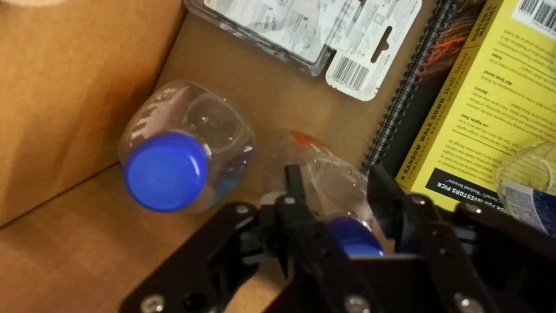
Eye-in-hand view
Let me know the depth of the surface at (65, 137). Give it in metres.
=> About 0.175 m.
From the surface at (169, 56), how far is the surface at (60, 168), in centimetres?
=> About 13.8 cm.
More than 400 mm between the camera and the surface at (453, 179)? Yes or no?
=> No.
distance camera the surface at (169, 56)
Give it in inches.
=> About 11.0 in.
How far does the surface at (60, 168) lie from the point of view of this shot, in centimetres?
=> About 18.5 cm.
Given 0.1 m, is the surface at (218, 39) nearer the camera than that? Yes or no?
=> No.
